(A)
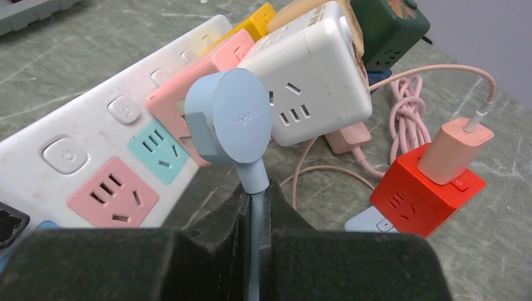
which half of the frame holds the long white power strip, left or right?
left
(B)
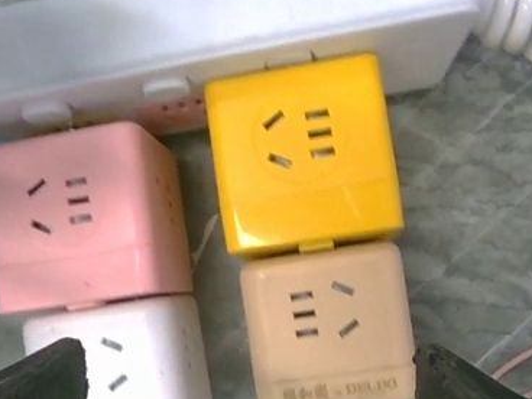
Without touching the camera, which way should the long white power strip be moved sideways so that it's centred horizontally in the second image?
right
